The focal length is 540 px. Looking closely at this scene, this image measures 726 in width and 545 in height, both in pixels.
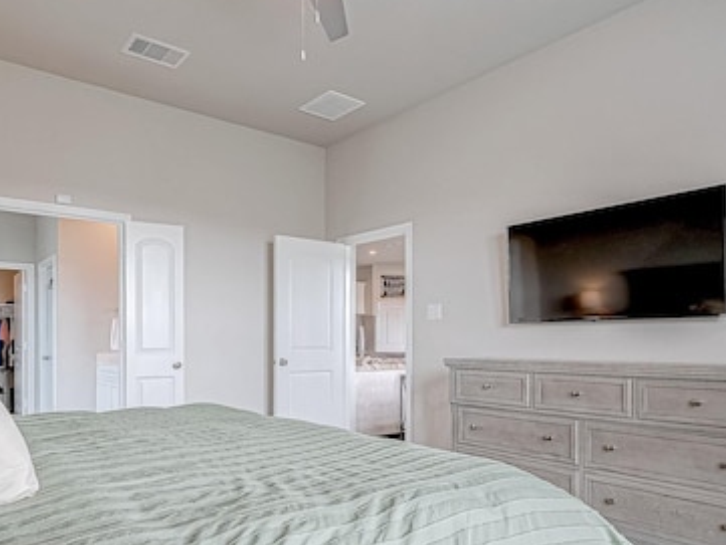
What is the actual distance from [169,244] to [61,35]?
162 centimetres

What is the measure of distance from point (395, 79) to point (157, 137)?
1.93m

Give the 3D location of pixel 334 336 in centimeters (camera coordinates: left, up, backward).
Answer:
(30, -62, -513)

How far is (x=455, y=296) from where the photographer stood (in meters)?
4.34

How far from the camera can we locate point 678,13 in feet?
11.5

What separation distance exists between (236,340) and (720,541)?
11.3ft

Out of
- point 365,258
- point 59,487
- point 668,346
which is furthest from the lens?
point 365,258

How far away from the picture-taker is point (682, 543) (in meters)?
2.69

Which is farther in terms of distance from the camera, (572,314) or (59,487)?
(572,314)

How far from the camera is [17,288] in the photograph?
619 cm

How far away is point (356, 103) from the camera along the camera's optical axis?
4662 mm

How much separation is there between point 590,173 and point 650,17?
866mm

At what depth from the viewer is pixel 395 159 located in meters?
4.92

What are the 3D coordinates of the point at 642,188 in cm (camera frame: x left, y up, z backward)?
(-154, 45, -356)

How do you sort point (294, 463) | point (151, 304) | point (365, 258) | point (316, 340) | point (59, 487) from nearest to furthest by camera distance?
point (59, 487), point (294, 463), point (151, 304), point (316, 340), point (365, 258)

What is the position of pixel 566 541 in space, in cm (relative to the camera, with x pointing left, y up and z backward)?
(-44, -60, -125)

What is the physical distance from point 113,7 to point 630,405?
3547 mm

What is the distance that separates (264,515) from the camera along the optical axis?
0.99 meters

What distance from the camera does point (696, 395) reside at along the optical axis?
2753 mm

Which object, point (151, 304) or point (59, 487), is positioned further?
point (151, 304)

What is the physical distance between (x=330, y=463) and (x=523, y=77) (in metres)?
3.45

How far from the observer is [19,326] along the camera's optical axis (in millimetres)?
6055
